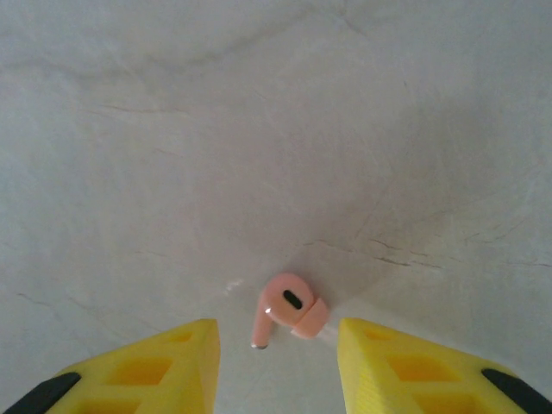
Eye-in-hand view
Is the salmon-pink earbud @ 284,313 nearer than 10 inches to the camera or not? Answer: yep
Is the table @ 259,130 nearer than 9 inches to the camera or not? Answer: yep
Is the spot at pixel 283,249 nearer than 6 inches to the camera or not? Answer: yep
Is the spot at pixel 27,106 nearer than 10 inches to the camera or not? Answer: yep
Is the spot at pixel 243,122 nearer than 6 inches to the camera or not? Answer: yep
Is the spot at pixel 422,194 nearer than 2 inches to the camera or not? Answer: nope
